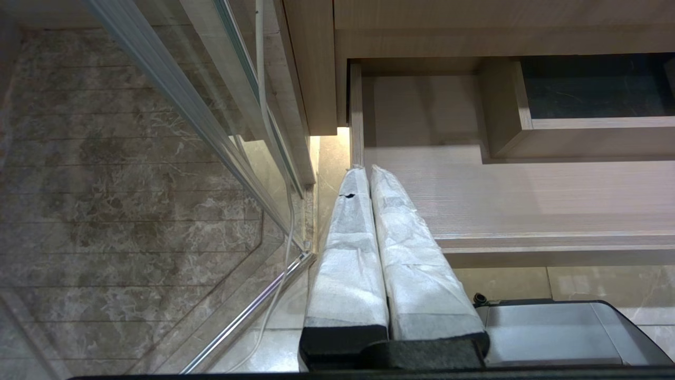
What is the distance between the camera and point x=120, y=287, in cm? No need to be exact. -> approx. 82 cm
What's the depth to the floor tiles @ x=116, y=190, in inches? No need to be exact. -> approx. 35 in
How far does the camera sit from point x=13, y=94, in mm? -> approx. 1001 mm
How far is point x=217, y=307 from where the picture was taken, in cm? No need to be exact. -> approx. 80 cm
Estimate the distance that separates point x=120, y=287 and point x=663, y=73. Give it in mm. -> approx. 1330 mm
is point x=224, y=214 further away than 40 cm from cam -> yes
